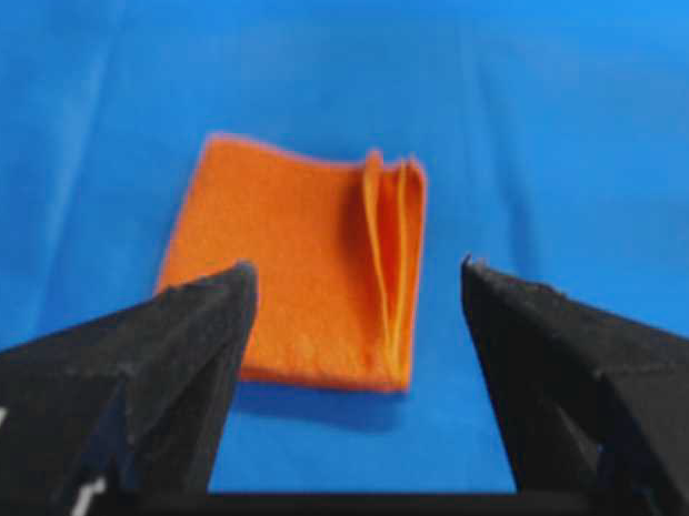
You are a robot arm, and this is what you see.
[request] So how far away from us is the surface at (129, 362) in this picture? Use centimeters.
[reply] 9.5 centimeters
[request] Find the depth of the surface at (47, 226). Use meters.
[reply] 0.429 meters
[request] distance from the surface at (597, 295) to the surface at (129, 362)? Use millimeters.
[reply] 345 millimeters
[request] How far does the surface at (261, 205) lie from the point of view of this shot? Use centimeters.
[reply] 42.5 centimeters
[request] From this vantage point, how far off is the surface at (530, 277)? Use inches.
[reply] 15.8 inches
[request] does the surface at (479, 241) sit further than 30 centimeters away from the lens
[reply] yes
